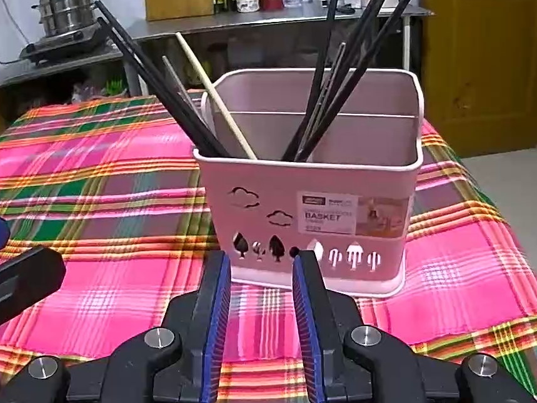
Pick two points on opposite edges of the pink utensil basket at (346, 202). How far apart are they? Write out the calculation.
Physical size ≈ 13.7 cm
Edges: (202, 180), (415, 183)
Size in pixels = √((415 − 202)² + (183 − 180)²) = 213 px
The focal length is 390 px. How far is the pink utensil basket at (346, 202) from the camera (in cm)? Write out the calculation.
Depth = focal length × physical size / size in pixels = 390 × 13.7 / 213 = 25.1 cm
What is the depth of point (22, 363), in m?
0.23
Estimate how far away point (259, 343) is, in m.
0.24
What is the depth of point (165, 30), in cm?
132.4
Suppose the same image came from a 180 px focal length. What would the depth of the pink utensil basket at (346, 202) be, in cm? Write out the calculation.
Depth = focal length × physical size / size in pixels = 180 × 13.7 / 213 = 11.6 cm
